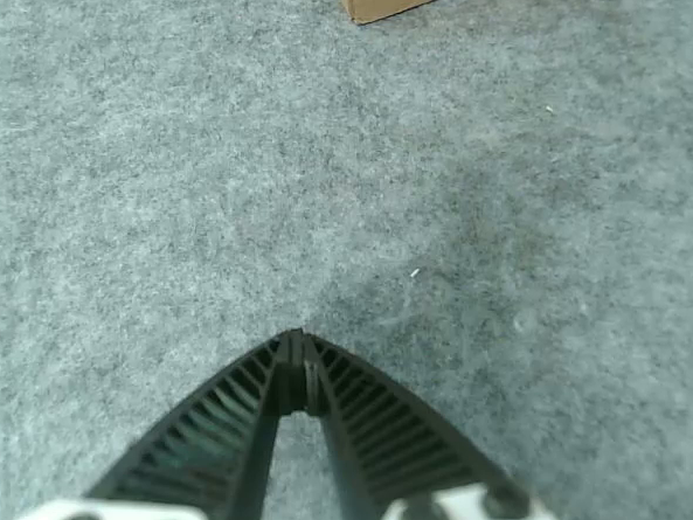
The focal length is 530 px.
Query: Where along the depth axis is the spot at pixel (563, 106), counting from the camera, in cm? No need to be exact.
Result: About 20 cm from the camera.
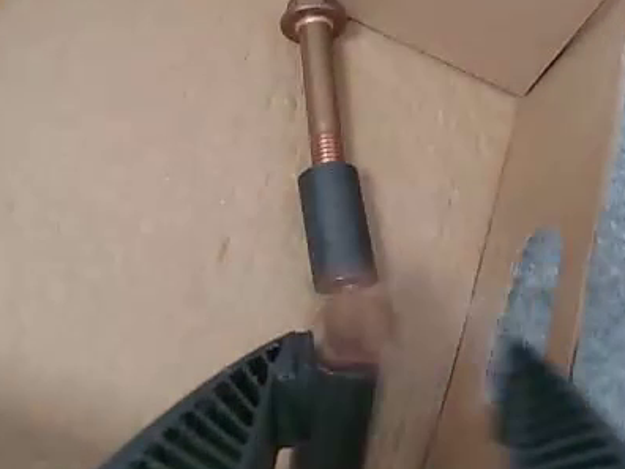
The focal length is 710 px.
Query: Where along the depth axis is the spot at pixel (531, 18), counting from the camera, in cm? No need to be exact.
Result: About 20 cm from the camera.
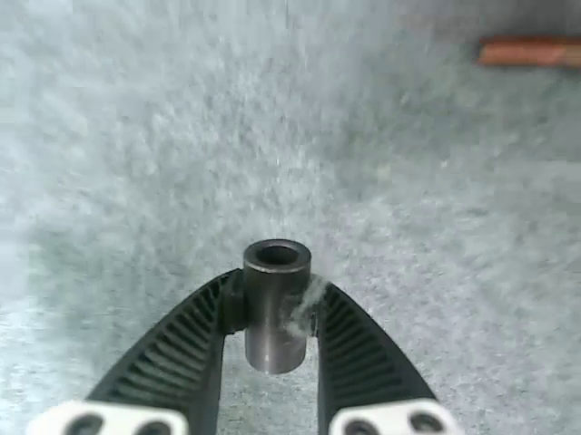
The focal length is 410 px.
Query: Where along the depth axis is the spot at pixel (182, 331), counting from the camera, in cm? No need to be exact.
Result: About 10 cm from the camera.
